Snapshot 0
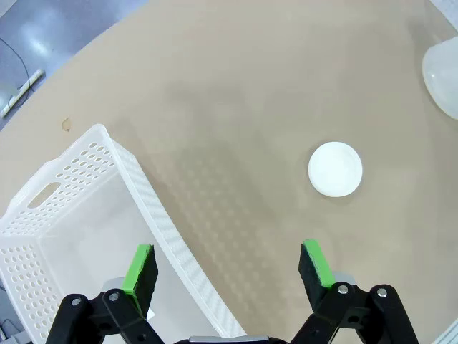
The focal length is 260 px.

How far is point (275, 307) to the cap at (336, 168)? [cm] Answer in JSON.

{"value_cm": 14.8}

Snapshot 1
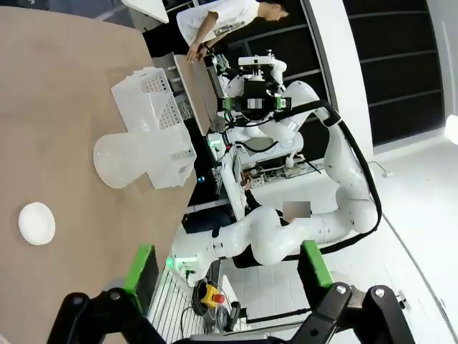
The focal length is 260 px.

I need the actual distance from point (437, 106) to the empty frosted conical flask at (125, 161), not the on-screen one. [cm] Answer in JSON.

{"value_cm": 637.9}

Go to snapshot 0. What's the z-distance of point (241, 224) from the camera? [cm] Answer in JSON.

{"value_cm": 24.6}

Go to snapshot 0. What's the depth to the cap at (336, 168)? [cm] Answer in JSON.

{"value_cm": 23.4}

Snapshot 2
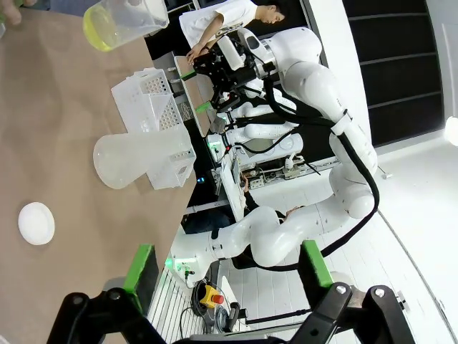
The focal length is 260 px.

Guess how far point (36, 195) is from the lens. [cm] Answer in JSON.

{"value_cm": 27.1}

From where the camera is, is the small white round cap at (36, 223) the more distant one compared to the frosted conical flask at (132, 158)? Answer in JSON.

{"value": false}

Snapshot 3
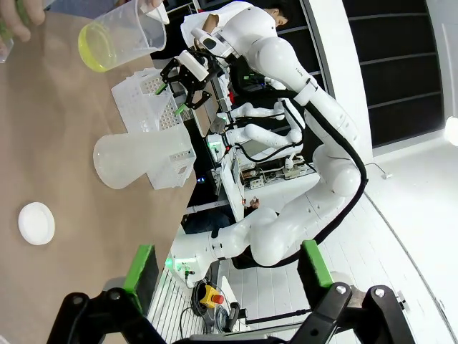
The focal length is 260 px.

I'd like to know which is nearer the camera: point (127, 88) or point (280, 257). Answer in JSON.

{"value": "point (127, 88)"}

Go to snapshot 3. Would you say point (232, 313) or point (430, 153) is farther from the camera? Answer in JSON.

{"value": "point (430, 153)"}

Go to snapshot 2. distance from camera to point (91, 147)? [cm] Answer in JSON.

{"value_cm": 41.4}

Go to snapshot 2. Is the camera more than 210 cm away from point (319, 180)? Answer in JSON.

{"value": true}

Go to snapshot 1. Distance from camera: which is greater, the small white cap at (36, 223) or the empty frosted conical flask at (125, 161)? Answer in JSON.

{"value": "empty frosted conical flask"}

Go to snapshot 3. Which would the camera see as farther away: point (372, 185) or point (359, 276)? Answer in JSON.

{"value": "point (372, 185)"}

